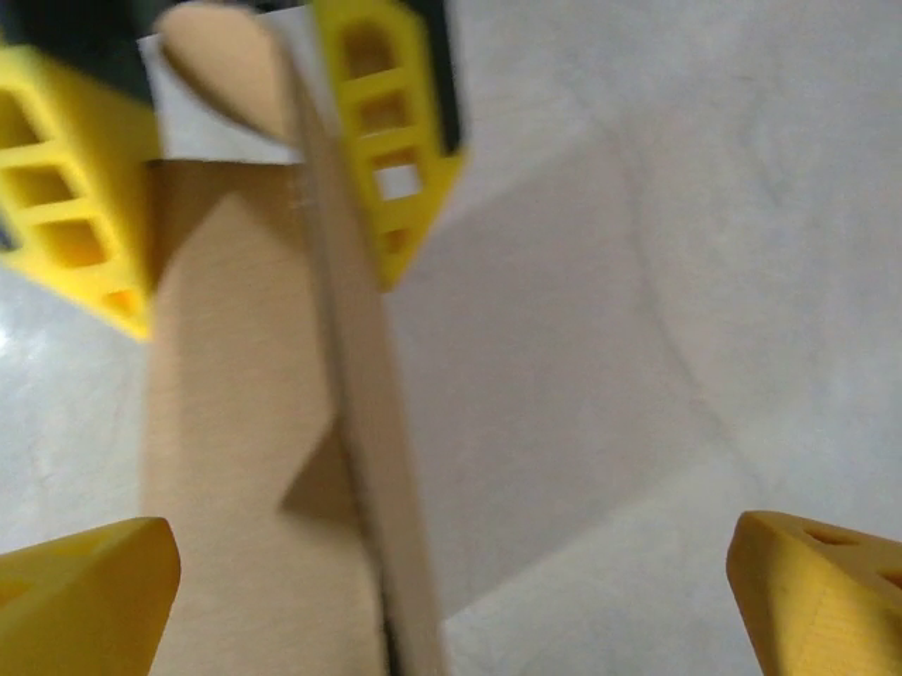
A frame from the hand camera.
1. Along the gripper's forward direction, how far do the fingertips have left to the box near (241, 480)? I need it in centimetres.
1.5 cm
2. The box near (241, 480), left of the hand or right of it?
left
